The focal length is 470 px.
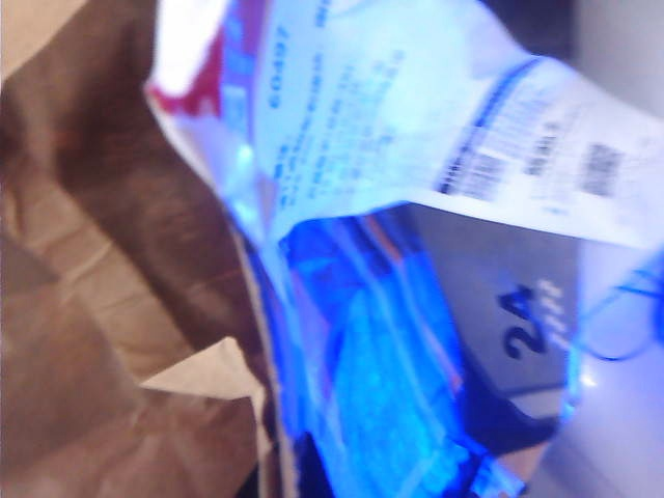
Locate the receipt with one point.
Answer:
[415, 115]

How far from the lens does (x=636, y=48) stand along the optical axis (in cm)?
26.6

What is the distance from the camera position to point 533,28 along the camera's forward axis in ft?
0.940

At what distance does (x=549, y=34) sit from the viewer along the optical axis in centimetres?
28.5

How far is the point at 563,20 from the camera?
0.921 ft
